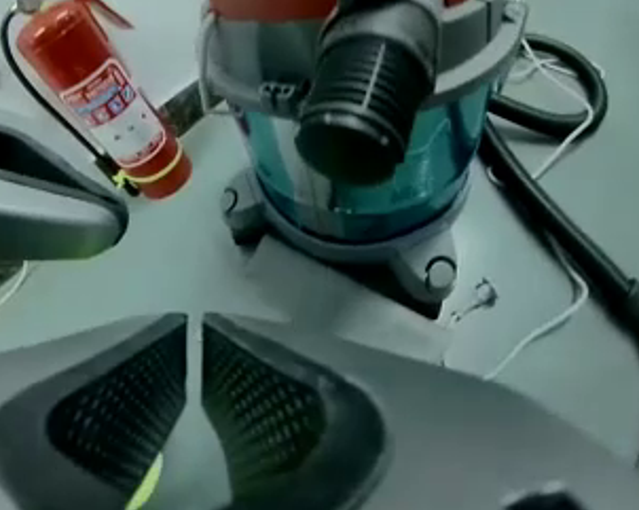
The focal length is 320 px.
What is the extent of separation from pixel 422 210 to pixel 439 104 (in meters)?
0.181

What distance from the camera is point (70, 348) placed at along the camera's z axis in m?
0.070

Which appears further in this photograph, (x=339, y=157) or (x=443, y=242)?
(x=443, y=242)

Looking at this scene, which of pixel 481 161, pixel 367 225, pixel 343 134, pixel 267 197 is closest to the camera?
pixel 343 134

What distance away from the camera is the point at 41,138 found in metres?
0.113

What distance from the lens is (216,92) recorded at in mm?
240

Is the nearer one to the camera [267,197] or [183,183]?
[267,197]

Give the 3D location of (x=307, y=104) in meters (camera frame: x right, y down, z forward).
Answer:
(-0.002, -0.063, 0.130)

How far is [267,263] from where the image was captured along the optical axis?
51.6 centimetres

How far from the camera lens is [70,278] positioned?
1.709 feet

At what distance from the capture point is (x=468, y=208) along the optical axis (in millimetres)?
521

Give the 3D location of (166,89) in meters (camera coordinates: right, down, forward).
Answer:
(-0.308, -0.343, 0.551)

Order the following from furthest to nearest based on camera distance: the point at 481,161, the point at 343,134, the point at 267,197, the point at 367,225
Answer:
the point at 481,161
the point at 267,197
the point at 367,225
the point at 343,134

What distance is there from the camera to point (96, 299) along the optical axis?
0.501 meters

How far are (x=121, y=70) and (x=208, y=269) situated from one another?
36.2 centimetres

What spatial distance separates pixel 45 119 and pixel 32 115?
0.026 metres

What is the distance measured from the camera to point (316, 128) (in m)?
0.126

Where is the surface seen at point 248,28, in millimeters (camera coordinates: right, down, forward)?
(-39, -155, 181)

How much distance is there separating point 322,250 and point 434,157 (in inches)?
7.72

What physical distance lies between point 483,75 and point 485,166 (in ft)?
1.245

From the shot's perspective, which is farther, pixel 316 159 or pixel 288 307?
pixel 288 307

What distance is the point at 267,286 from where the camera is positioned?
50.3cm
